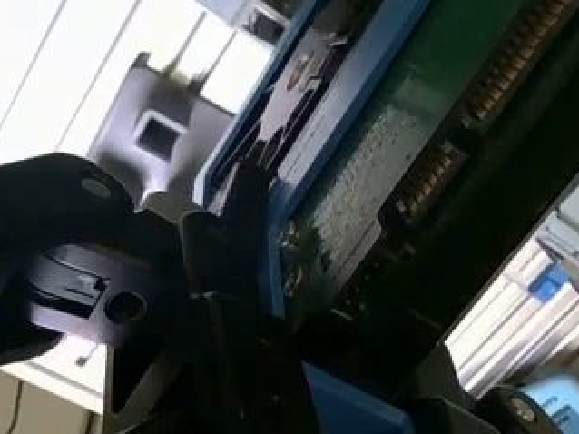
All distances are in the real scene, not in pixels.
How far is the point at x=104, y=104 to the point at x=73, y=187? 405 mm.
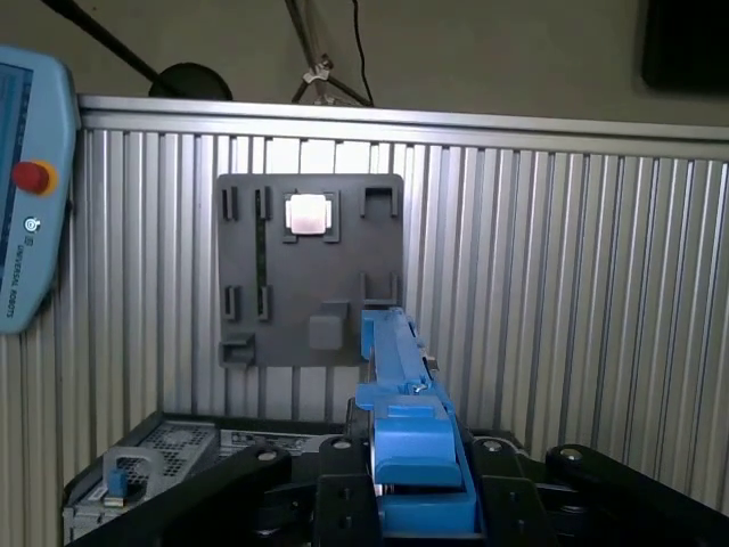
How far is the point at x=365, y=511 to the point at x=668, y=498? 63 mm.
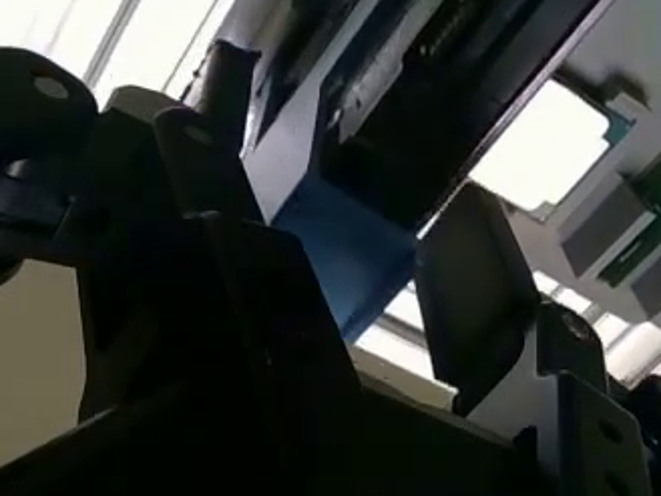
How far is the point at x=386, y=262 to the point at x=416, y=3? 38 mm.
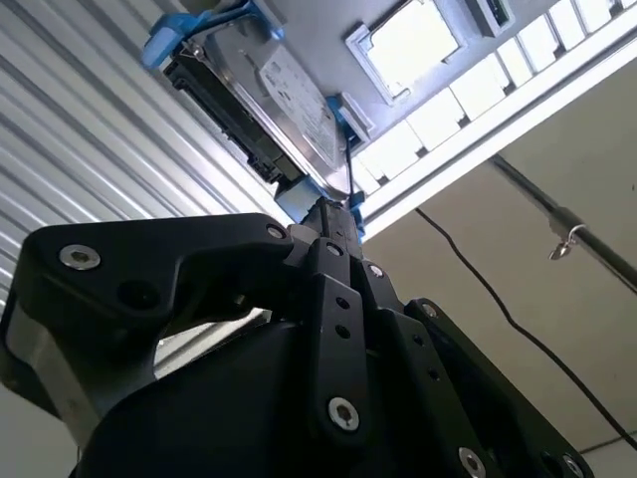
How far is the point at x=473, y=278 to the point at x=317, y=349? 1470 mm.
